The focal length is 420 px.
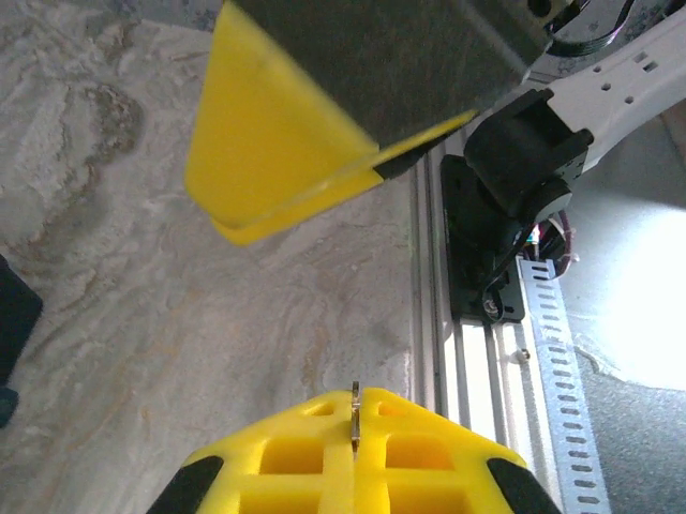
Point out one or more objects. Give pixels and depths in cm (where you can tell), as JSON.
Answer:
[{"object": "key", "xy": [355, 398], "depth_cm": 8.6}, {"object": "padlock", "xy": [14, 312]}]

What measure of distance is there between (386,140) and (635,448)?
0.409 metres

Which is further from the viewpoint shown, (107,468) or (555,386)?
(555,386)

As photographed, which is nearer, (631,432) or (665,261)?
(631,432)

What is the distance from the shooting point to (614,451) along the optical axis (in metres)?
0.340

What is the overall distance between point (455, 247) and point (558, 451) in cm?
18.9

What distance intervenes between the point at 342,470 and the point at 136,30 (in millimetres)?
590

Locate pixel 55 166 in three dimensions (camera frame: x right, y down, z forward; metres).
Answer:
(-0.265, -0.084, 0.386)

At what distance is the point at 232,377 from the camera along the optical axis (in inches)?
12.55

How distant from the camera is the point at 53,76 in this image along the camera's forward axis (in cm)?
44.1

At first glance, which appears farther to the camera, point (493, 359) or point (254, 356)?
point (493, 359)

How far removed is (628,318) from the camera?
412mm

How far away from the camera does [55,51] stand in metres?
0.460

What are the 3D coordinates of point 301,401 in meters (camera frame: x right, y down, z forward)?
(-0.030, 0.109, 0.319)

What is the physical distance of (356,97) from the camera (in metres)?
0.060

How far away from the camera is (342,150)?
6.1 centimetres

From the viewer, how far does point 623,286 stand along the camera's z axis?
432mm

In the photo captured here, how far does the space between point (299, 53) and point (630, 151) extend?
0.643 metres
